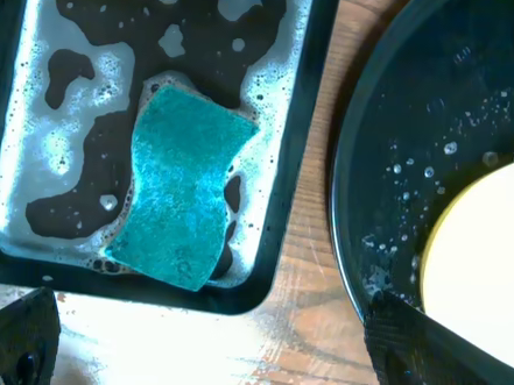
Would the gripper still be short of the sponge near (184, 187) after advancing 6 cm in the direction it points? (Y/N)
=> Y
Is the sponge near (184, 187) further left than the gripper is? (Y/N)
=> Y
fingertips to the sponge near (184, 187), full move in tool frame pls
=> left by 1.7 cm / down by 3.7 cm / forward by 13.5 cm
